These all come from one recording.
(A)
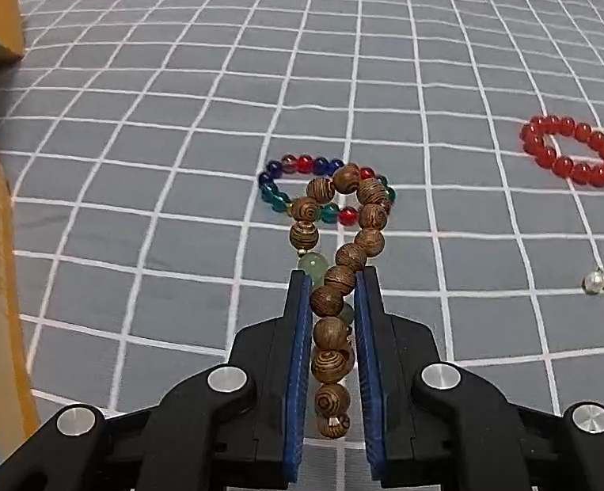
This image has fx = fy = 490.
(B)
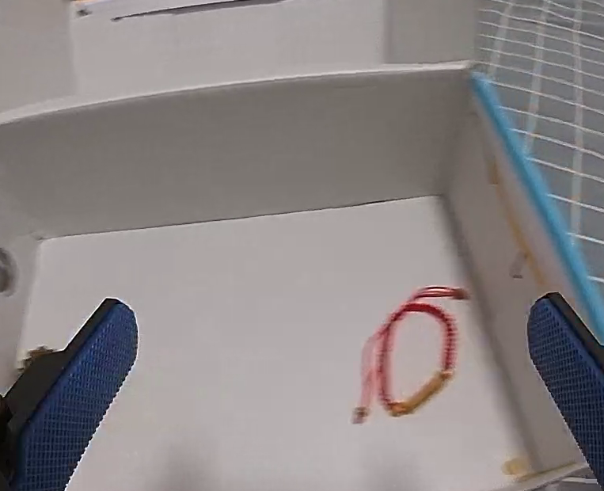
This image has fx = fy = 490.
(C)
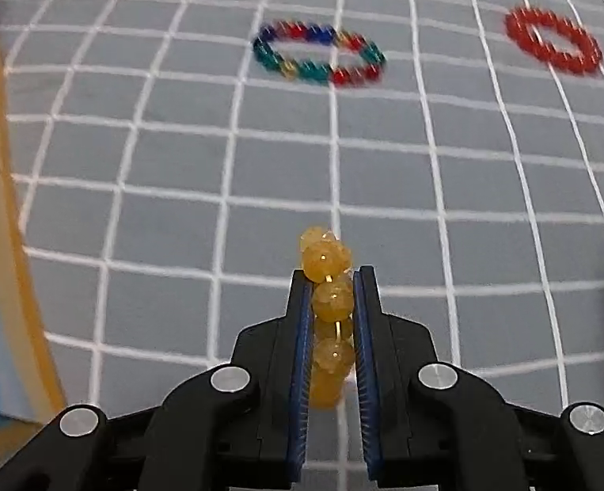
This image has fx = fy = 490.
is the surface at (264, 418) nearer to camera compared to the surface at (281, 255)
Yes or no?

yes

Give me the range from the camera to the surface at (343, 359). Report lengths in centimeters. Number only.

11.7

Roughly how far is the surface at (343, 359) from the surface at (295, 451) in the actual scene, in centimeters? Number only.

5.0

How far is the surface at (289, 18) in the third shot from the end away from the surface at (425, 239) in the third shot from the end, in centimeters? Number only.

26.5

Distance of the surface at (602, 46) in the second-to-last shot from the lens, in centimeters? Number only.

50.7

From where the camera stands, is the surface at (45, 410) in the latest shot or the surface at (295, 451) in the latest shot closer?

surface at (295, 451) in the latest shot

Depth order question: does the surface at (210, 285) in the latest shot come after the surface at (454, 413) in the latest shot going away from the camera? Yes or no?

yes

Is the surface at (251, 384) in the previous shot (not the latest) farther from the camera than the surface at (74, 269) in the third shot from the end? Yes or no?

yes

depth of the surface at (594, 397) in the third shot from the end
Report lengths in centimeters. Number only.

19.7

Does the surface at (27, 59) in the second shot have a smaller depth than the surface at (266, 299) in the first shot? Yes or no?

no

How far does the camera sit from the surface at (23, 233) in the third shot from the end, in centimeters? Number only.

24.9

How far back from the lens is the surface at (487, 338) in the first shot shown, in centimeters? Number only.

21.8

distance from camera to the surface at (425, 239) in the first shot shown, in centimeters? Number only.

25.3

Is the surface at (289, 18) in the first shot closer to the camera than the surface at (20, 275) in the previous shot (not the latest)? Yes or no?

no

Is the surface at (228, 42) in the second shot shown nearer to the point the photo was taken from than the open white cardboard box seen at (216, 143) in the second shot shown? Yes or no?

no

